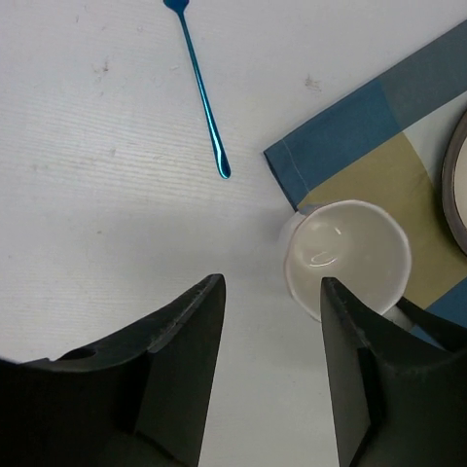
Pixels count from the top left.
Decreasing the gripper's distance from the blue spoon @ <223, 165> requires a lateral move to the left.
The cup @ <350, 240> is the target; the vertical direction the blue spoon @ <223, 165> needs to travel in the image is down.
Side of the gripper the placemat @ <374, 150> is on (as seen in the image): right
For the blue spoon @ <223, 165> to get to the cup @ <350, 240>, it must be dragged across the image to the right.
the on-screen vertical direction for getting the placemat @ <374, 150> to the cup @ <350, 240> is down
